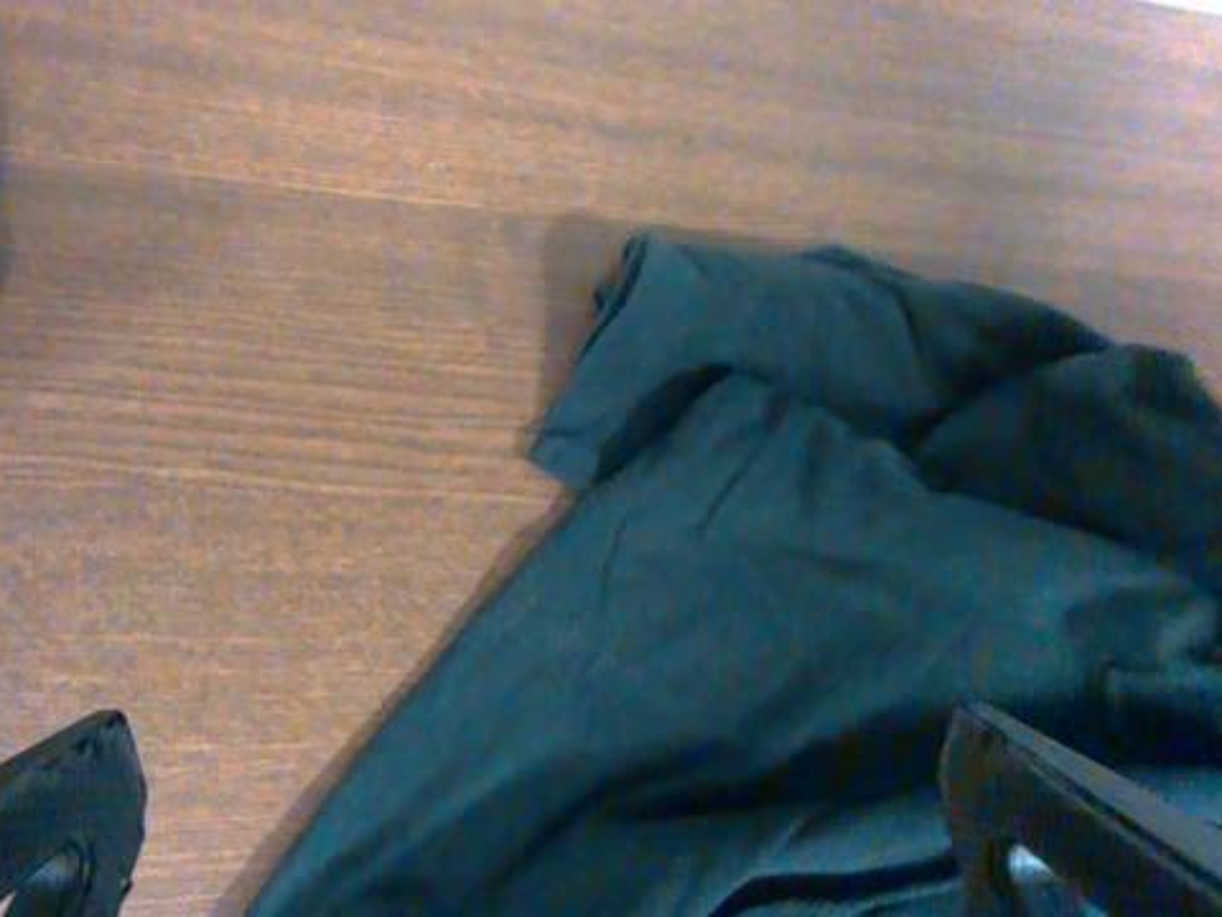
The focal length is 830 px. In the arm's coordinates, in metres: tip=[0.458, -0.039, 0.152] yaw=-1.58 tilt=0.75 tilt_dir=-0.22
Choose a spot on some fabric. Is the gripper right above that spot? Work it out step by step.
Fabric: pixel (927, 510)
Going straight down, the gripper lands at: (440, 716)
Error right in the image ~ 0.169 m
Error up in the image ~ 0.071 m
Image right, in the arm's axes = (cos(yaw), sin(yaw)) = (cos(-1.58), sin(-1.58)) = (-0.009, -1.000)
Image up, in the arm's axes = (-sin(yaw), cos(yaw)) = (1.000, -0.009)
Move = error right * image right + error up * image up = 0.169 * (-0.009, -1.000) + 0.071 * (1.000, -0.009) = (0.069, -0.170) m
New position = tip + move = (0.458, -0.039) + (0.069, -0.170) = (0.527, -0.209) m
Distance to move = sqrt(0.069**2 + (-0.170)**2) = 0.183 m
Lined up (within 0.02 m)? 0.183 >= 0.02, so no
